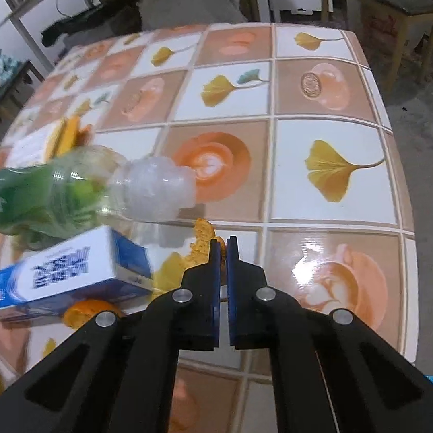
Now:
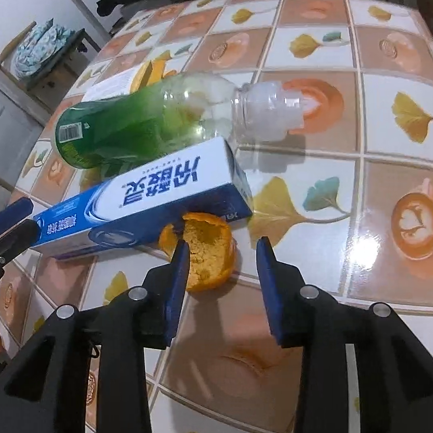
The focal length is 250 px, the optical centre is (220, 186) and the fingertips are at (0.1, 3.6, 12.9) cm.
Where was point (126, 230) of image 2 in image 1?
[44, 307]
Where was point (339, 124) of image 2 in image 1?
[243, 187]
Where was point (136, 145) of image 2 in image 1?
[44, 223]
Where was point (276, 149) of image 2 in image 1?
[174, 221]
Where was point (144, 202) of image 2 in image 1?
[49, 288]
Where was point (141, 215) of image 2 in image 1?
[49, 298]
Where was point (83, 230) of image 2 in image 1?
[10, 306]
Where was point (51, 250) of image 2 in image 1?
out of view
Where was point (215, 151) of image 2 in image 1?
[101, 243]
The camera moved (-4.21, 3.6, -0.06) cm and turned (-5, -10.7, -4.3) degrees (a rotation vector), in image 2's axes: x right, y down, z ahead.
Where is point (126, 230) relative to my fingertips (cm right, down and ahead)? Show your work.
Same point in image 1: (44, 307)
Lens distortion: too large to triangulate
Depth by eye ≈ 15.8 cm
Right of the camera ≈ -6.4 cm
Down from the camera ≈ 3.0 cm
Offset = (right, down, depth) - fingertips = (-6.4, 3.0, 15.8) - (0.1, 3.6, 12.9) = (-6.5, -0.6, 2.9) cm
Is that point where the fingertips would close? no
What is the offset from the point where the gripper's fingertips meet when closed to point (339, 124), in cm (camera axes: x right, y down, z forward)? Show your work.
Same point in image 1: (243, 187)
Lens distortion: too large to triangulate
Depth by eye ≈ 17.0 cm
Right of the camera ≈ 9.0 cm
Down from the camera ≈ -4.7 cm
Offset = (right, down, depth) - fingertips = (9.0, -4.7, 17.0) - (0.1, 3.6, 12.9) = (8.9, -8.3, 4.1) cm
Is that point where the fingertips would close? no
